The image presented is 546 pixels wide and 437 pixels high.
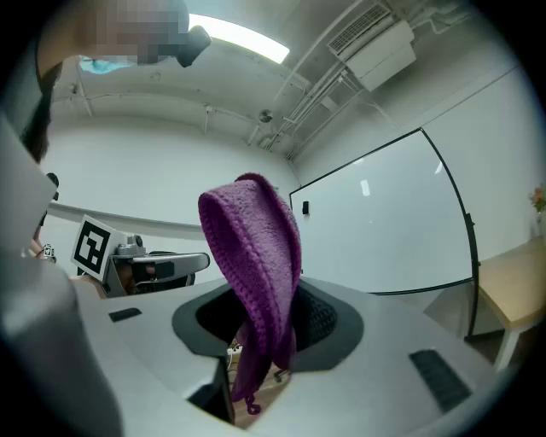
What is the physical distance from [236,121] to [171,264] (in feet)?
7.601

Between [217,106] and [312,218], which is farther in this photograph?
[217,106]

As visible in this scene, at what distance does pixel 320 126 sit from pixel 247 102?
1232 mm

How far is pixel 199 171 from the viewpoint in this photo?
1.568 m

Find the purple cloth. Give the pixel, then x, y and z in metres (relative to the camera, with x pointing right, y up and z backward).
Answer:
(253, 248), at (-0.008, -0.016, -0.059)

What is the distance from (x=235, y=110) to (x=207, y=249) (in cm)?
207.6

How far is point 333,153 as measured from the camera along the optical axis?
1.765 meters

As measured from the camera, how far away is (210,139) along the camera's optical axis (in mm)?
1785

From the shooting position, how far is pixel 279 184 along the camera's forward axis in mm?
2203

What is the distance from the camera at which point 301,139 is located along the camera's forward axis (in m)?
2.223

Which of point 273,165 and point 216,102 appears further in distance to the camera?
point 273,165

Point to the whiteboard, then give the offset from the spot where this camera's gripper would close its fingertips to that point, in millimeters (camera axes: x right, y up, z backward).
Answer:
(384, 222), offset (674, 5, -499)

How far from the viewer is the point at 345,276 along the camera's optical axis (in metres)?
0.725

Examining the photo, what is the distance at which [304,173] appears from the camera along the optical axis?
2.309 meters

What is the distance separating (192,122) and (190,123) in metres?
0.038

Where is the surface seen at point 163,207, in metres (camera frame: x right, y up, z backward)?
(-1.225, 0.073, -1.225)

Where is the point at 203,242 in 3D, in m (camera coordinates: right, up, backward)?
(-0.804, -0.346, -1.429)

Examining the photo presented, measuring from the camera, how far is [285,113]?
71.78 inches

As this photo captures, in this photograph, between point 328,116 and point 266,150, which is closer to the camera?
point 328,116
